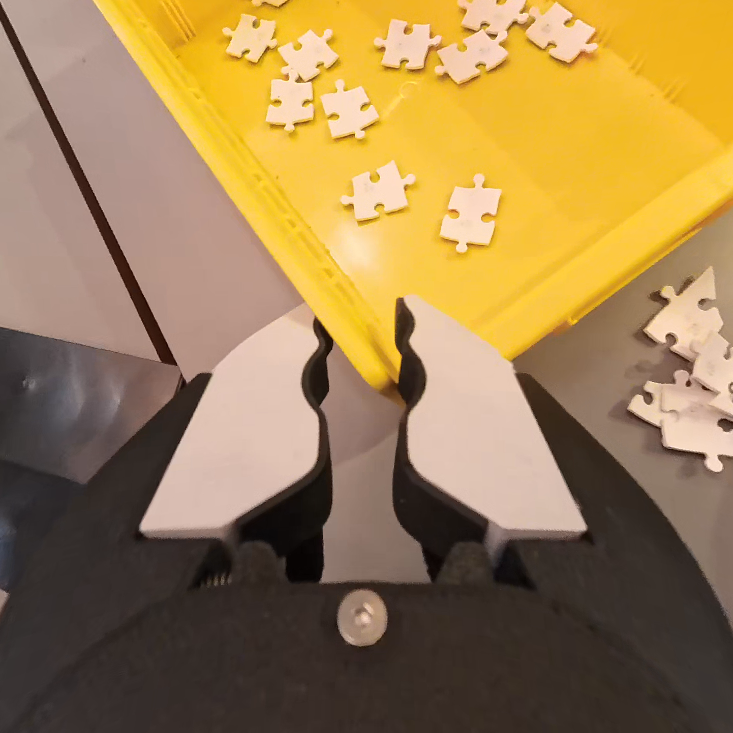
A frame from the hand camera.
In this image, the depth of the point at (204,477) is roughly 0.072 m.
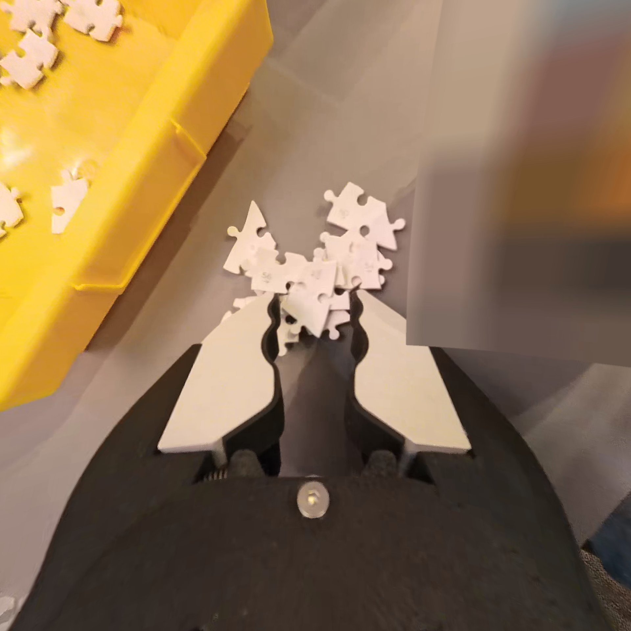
In this image, the depth of the point at (24,140) is roughly 0.161 m.
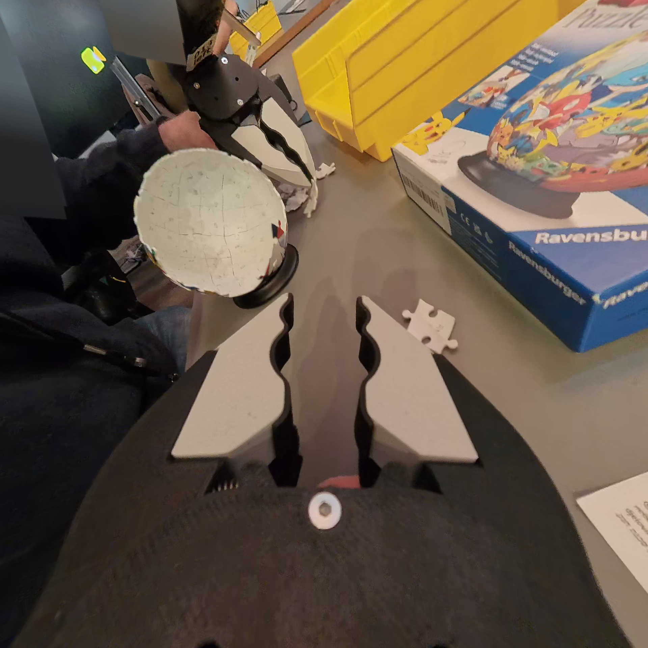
In this image, the depth of the point at (1,267) is roughly 0.242 m.
